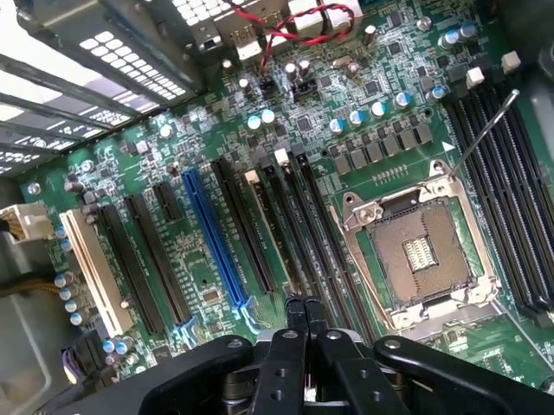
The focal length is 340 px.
How far from the camera would you say the point at x=431, y=363 is? I need it in mm.
=> 92 mm
What's the z-distance of the point at x=472, y=98 from the camera? I need it in mm.
=> 196 mm
The empty processor socket @ x=421, y=254: more than 100 mm from the lens or not? (yes/no)
=> yes
Estimate how far from the lens the point at x=321, y=99 is. I need it in mm.
=> 209 mm
Tell me the distance from the camera to the point at x=69, y=358. I need it in mm.
=> 202 mm
At what distance from the camera does the point at x=30, y=373 appear? I need it in mm.
=> 198 mm
Estimate the distance between the camera and the point at x=508, y=164. I need it in mm.
=> 198 mm
Camera distance of the point at x=360, y=40? I need it in mm.
=> 204 mm
